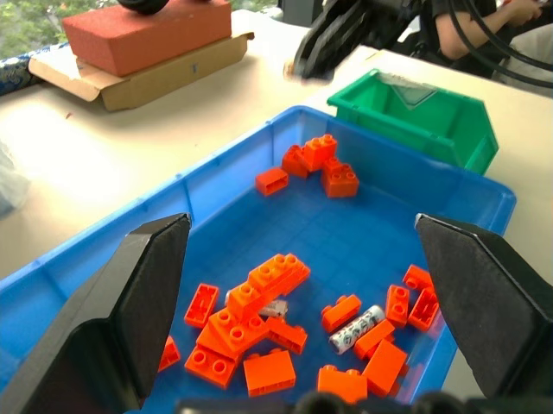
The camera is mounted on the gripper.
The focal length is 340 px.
1. What's the range from the camera to the surface at (156, 254)?
A: 4.8 centimeters B: 7.5 centimeters
B
2. With the surface at (16, 330) as zero, what's the depth of the surface at (128, 21)?
A: 43.6 centimeters B: 22.9 centimeters
B
3. Which of the surface at (498, 205) and the surface at (511, 390) is at the front, depth-wise?
A: the surface at (511, 390) B: the surface at (498, 205)
A
4. Tell me the distance from the viewpoint to the surface at (359, 107).
A: 8.4 centimeters B: 21.8 centimeters C: 35.0 centimeters D: 13.6 centimeters
C
5. If I'm looking through this camera, how far away is the surface at (92, 117)?
A: 43.3 centimeters B: 89.8 centimeters
A
6. How far from the surface at (359, 107) is the surface at (16, 330)?
A: 33.4 centimeters B: 66.2 centimeters C: 131.2 centimeters D: 260.0 centimeters
A
7. How far apart are the surface at (511, 390) and the surface at (128, 21) in real space, point to point?
A: 136.5 centimeters B: 31.6 centimeters C: 51.5 centimeters D: 83.8 centimeters
C
